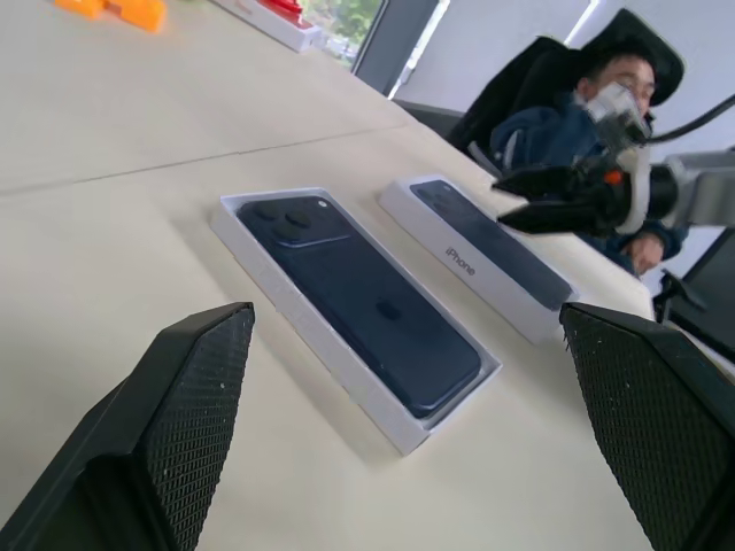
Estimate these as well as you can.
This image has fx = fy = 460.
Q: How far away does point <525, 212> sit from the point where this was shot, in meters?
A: Approximately 0.366 m.
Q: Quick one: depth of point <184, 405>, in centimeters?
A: 6.7 cm from the camera.
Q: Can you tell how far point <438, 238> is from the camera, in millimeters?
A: Maybe 365 mm.
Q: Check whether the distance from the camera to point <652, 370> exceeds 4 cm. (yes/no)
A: yes
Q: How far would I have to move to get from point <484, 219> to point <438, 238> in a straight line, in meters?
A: ~0.068 m
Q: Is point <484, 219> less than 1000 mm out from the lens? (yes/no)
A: yes
